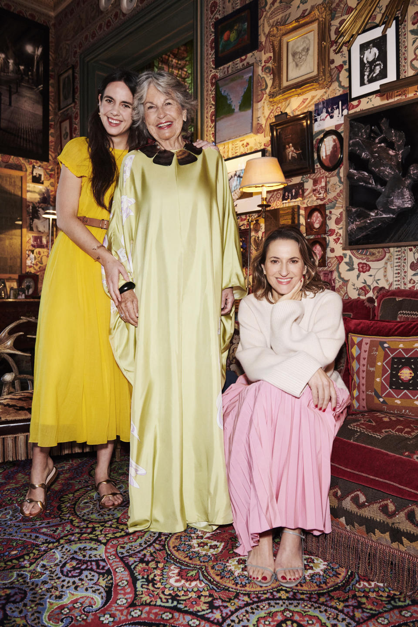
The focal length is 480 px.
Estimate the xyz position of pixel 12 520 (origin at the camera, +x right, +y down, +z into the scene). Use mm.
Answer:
(-777, 820, 1909)

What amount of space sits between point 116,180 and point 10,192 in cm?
363

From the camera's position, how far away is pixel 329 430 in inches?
64.6

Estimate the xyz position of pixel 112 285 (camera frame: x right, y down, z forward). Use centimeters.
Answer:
(-37, -10, 183)

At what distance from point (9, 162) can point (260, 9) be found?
310 centimetres

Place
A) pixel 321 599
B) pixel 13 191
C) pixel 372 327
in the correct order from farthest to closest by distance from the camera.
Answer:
pixel 13 191
pixel 372 327
pixel 321 599

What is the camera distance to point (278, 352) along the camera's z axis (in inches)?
70.2

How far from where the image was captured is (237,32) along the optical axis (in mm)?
3396

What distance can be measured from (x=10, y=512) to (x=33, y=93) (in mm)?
4750

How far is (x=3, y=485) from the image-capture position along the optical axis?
91.2 inches

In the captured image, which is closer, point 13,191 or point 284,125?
point 284,125

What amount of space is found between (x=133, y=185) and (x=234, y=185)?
1.80m

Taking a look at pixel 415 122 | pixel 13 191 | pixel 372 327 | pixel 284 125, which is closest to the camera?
pixel 372 327

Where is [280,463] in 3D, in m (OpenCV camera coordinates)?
(0.23, 0.49, 1.57)

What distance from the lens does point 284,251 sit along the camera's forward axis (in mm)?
1861

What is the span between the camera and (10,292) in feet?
16.5

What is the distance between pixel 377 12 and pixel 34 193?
12.8 ft

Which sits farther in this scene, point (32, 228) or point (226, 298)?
point (32, 228)

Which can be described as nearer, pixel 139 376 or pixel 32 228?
pixel 139 376

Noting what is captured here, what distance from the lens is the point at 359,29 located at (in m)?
2.40

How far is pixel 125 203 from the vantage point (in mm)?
1806

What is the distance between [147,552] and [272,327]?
90cm

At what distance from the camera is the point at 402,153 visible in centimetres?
250
